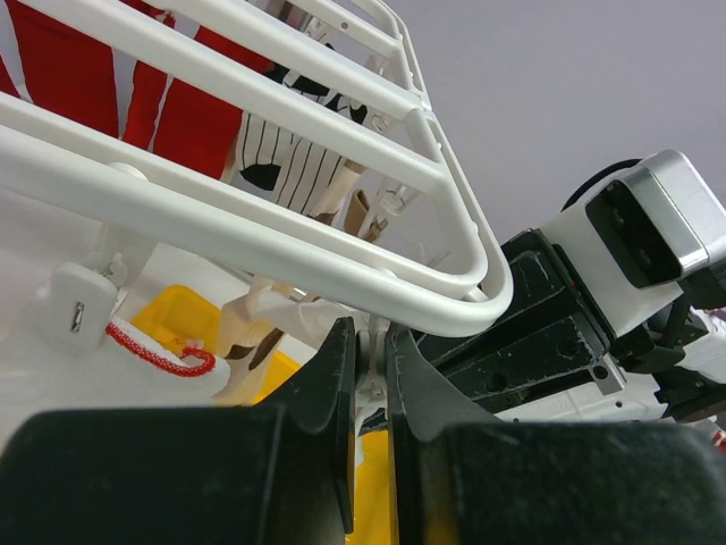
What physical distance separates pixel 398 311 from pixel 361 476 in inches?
19.72

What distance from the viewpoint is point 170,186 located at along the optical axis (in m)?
0.109

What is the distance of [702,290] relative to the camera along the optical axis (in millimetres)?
157

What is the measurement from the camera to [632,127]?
1.871 feet

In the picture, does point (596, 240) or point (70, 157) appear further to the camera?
point (596, 240)

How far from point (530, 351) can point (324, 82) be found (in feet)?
0.594

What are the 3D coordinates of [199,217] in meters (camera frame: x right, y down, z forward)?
(-0.041, -0.013, 0.106)

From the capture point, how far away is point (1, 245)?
49.8 centimetres

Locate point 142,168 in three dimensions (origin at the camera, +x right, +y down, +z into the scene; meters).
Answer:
(-0.055, -0.025, 0.107)

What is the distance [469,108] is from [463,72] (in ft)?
0.155

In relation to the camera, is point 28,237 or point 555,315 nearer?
point 555,315

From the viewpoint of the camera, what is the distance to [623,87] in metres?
0.543

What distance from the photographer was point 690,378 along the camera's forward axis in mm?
453

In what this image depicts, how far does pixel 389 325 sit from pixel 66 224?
1.915 feet

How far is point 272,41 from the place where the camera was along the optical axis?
23.9 centimetres

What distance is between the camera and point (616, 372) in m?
0.188

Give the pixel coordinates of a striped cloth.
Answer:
(289,159)

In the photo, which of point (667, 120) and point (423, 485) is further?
point (667, 120)
